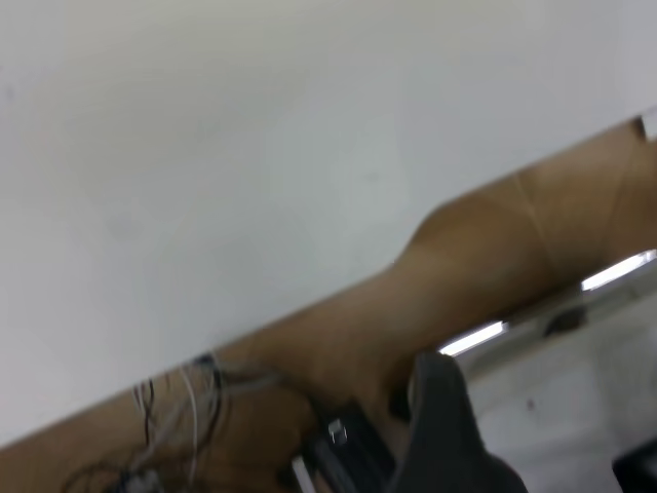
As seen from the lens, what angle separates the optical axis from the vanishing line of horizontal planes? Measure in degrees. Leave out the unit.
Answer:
88
